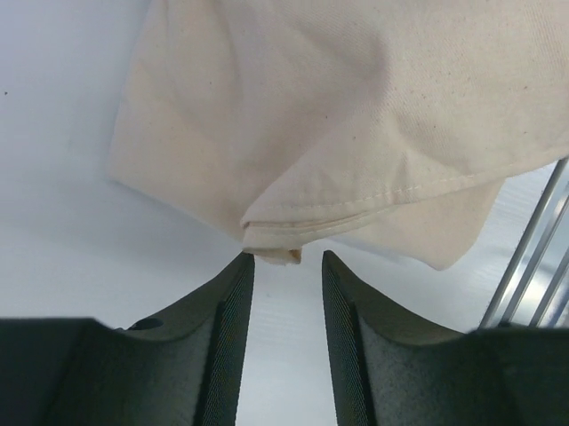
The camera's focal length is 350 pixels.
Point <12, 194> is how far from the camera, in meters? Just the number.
0.227
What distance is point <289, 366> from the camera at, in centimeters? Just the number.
28.8
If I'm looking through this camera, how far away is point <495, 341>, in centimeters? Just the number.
3.3
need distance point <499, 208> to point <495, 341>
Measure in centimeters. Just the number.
29.0
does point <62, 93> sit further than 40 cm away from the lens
No
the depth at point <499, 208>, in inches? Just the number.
11.0
